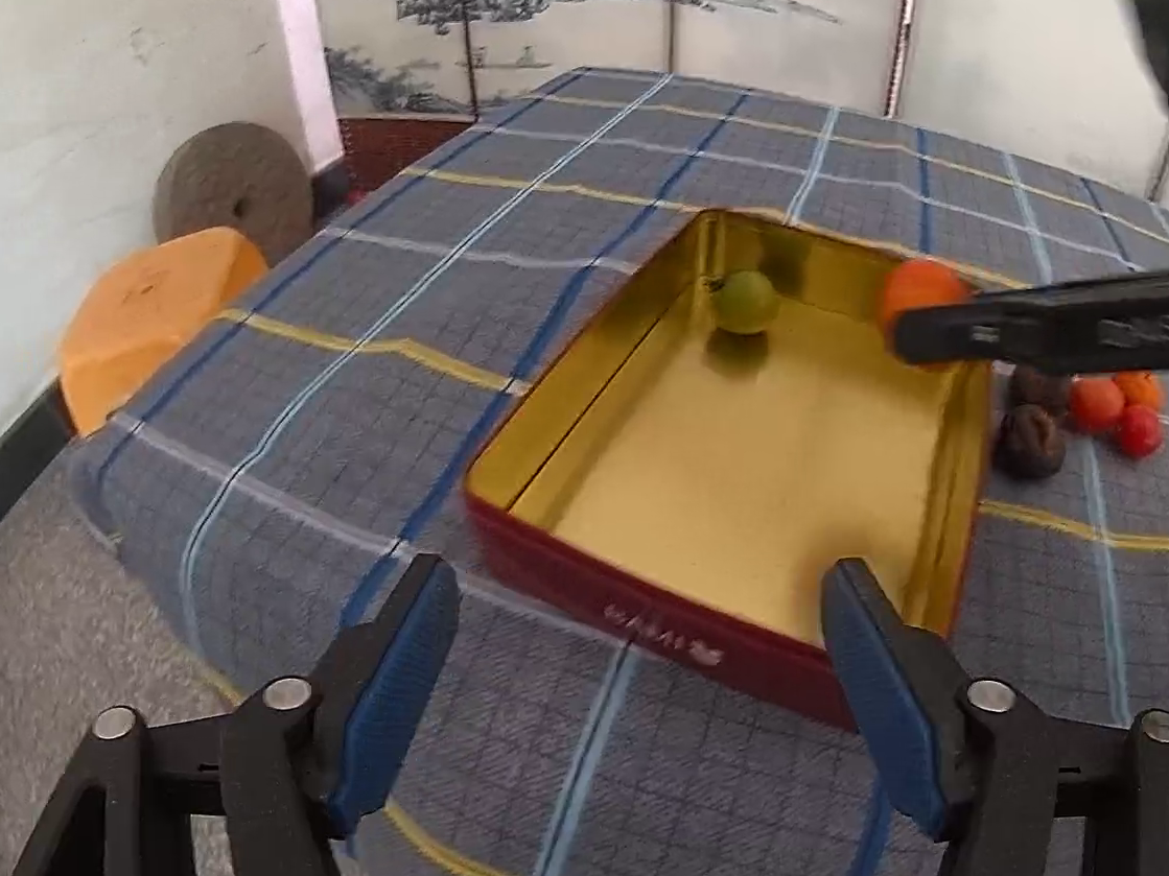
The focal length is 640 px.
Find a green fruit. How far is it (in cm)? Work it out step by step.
Location: (746, 303)
Edges: (712, 302), (778, 302)
Span in the image = 778 - 712 = 66 px
Real span: about 3.6 cm
Depth = focal length * real span / span in the image = 640 * 3.6 / 66 = 34.9 cm
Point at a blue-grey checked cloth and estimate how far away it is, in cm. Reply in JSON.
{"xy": [671, 858], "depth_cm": 17.2}
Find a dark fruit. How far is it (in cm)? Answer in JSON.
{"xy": [1030, 448], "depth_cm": 26.9}
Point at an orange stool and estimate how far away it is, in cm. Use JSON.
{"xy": [148, 307], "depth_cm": 66.5}
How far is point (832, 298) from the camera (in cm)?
36.5
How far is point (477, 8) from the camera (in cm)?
123.7
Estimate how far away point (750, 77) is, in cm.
108.5
